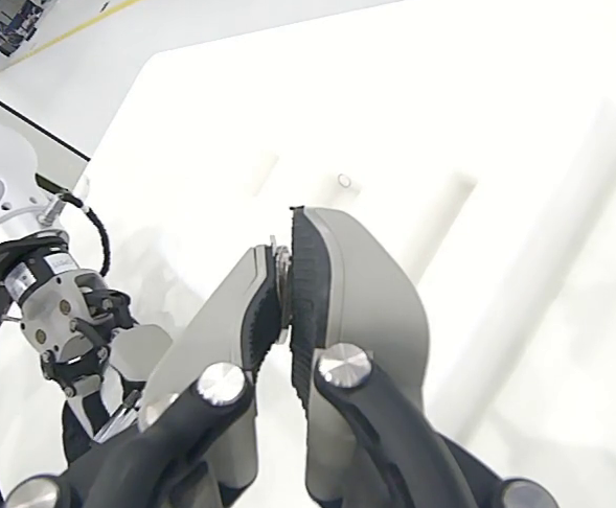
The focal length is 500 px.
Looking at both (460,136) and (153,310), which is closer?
(460,136)

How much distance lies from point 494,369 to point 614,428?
2.22 inches

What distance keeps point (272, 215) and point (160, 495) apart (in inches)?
12.14

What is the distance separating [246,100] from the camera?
1.718 ft

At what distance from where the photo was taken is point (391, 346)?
3.77 inches

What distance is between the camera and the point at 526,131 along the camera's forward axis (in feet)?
0.846

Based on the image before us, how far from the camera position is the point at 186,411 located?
80mm

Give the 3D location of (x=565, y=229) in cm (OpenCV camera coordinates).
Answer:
(12.4, -1.1, 24.3)

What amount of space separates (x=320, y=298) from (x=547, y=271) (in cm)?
18.2

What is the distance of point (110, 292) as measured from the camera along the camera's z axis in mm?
396

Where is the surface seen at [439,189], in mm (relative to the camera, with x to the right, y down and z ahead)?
(73, -36, 286)

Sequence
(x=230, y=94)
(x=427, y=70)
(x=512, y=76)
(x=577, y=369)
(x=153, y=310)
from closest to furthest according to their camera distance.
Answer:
1. (x=577, y=369)
2. (x=512, y=76)
3. (x=427, y=70)
4. (x=153, y=310)
5. (x=230, y=94)

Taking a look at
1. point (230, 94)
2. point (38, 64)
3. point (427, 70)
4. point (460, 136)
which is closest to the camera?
point (460, 136)

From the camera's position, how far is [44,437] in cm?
51.9

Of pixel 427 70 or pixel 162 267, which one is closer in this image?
pixel 427 70

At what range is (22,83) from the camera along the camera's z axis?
4797 mm

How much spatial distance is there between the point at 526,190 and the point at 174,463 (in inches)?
8.66

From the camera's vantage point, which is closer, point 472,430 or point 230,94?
point 472,430

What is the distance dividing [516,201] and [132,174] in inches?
20.49

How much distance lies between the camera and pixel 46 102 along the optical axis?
387.1 cm

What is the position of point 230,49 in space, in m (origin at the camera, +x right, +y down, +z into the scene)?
(-0.098, -0.247, 0.600)

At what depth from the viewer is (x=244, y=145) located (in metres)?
0.432

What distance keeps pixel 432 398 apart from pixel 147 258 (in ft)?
1.240
